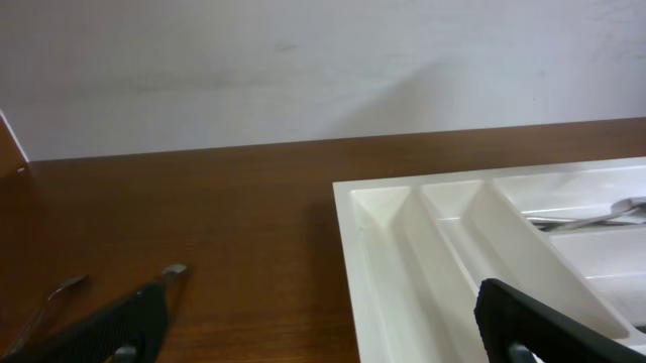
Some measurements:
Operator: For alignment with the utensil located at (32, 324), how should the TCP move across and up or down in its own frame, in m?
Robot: 0.263 meters to the left and 0.172 meters down
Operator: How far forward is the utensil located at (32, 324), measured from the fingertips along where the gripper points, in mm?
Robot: 135 millimeters
